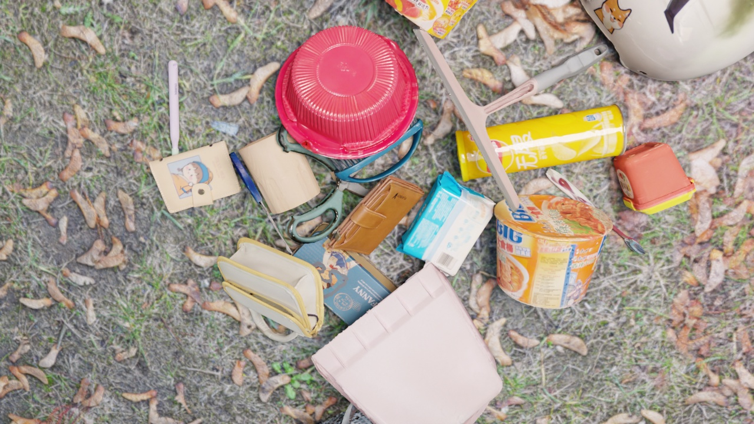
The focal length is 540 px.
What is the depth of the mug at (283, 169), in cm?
78.0
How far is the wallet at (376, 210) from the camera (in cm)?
76.7
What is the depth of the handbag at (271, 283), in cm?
81.4
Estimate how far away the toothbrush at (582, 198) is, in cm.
77.2
